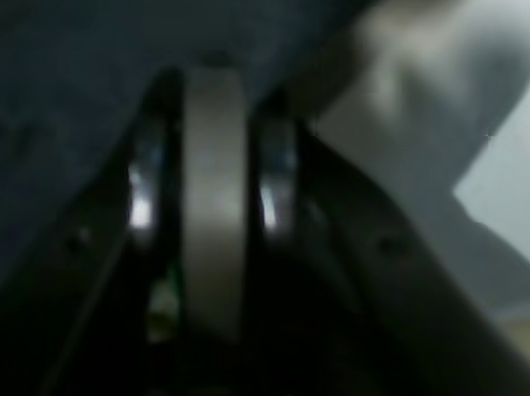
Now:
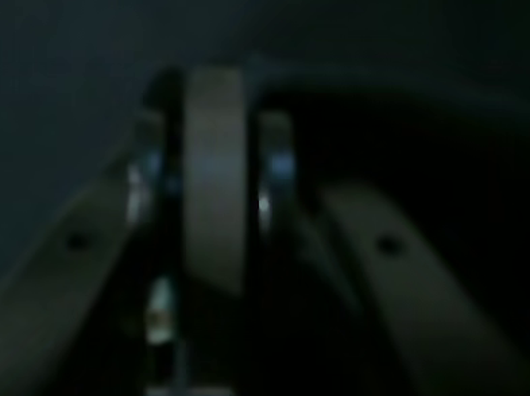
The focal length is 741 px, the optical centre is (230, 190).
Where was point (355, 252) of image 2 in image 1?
on the gripper
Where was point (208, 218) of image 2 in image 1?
moved
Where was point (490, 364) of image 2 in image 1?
on the gripper
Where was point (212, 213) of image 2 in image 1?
moved
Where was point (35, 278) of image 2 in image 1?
on the gripper
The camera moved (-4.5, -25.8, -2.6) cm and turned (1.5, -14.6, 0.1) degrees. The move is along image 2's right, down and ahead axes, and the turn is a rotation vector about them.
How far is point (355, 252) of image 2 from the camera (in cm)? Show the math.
Match in image 1: it moves with the camera, so can't triangulate
Estimated depth: about 8.3 cm
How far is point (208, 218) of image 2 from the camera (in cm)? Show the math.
Match in image 1: it moved, so can't triangulate
Estimated depth: about 9.8 cm
